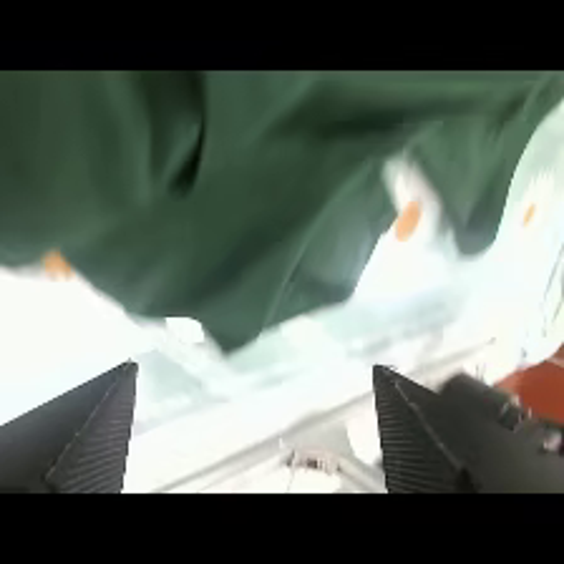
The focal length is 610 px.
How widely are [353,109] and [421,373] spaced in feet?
1.217

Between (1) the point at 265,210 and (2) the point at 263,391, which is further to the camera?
(2) the point at 263,391

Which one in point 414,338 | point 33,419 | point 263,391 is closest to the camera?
point 33,419

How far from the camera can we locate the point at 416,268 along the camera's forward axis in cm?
54.7

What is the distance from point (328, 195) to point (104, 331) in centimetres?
15.9

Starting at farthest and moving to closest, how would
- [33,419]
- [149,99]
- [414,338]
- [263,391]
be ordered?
[414,338], [263,391], [149,99], [33,419]

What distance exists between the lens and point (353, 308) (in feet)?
1.596

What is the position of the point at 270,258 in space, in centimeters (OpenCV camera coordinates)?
(0.4, -1.9, 34.8)

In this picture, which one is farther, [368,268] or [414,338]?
[414,338]

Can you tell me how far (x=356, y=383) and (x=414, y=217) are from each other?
0.158 meters

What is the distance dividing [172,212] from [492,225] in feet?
1.265

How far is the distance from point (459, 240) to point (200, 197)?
0.354 meters

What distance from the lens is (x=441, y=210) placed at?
0.539 meters

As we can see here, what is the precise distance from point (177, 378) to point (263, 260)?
0.280ft

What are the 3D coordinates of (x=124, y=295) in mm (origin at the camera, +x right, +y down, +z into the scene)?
(-67, 2, 294)

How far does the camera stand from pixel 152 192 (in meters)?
0.283

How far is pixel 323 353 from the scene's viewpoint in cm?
47.9

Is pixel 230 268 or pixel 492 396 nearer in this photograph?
pixel 230 268

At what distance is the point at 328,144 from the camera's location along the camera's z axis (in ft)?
1.216

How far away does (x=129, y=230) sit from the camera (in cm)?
28.1

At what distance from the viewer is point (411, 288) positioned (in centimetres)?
55.5

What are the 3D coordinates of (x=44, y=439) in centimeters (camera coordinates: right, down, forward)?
(-3.0, 2.1, 8.4)

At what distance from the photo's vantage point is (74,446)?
0.279ft
